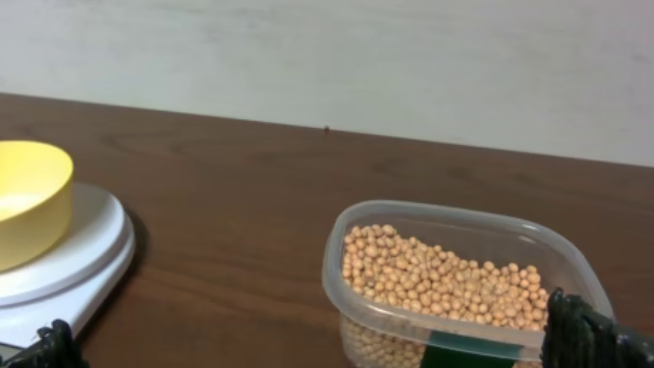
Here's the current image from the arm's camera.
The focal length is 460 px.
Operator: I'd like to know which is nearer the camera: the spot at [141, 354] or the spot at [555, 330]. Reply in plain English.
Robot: Pretty sure it's the spot at [555, 330].
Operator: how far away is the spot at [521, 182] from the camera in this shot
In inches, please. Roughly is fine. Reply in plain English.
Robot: The spot at [521, 182] sits about 21 inches away.
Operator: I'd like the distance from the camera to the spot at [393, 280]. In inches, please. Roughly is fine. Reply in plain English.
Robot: That's 11 inches.
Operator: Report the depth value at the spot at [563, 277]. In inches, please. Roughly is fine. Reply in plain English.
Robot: Its depth is about 12 inches.
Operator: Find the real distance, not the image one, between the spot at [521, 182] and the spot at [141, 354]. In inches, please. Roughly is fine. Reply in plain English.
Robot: It's about 17 inches.
